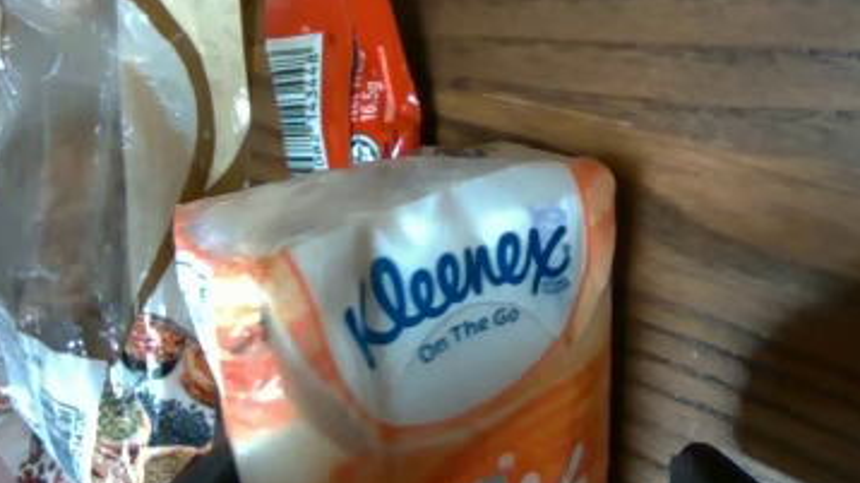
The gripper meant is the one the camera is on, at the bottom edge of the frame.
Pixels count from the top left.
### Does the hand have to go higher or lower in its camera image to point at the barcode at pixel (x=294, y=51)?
up

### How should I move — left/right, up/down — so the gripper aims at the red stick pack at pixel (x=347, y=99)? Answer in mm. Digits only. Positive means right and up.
(-20, +34)

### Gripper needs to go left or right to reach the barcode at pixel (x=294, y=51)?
left

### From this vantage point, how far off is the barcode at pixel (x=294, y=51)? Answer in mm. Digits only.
129

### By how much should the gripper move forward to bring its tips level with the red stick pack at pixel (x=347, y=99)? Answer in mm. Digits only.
45

